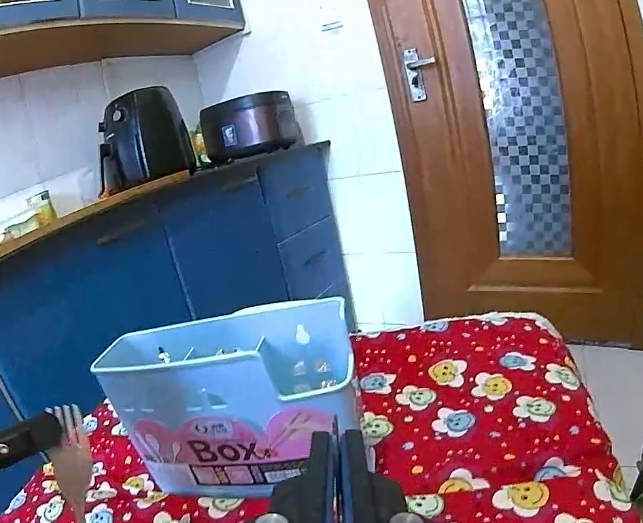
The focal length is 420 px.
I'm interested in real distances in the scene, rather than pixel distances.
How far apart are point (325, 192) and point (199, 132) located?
1.744ft

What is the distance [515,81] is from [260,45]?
3.033 feet

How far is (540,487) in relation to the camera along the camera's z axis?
0.734 ft

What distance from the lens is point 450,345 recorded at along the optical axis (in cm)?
43.2

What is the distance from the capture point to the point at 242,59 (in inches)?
59.34

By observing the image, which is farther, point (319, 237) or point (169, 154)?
point (319, 237)

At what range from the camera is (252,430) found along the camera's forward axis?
25.6cm

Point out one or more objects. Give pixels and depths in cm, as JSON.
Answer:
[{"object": "pale plastic fork", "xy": [73, 464], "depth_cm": 18.5}, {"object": "blue utensil box", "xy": [230, 409], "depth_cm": 25.5}]

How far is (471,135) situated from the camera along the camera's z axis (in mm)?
1226

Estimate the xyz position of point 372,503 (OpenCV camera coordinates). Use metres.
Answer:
(0.011, 0.052, 0.079)

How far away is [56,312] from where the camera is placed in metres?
0.642

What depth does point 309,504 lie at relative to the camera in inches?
3.15

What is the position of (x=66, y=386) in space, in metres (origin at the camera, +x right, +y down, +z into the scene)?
(-0.476, 0.210, 0.644)

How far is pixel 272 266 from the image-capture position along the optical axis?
122.5 cm

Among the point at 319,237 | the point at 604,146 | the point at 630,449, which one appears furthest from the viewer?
the point at 319,237

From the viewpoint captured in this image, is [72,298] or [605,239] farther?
[605,239]

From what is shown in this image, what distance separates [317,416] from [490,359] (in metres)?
0.223

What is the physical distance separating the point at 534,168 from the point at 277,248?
2.761 ft
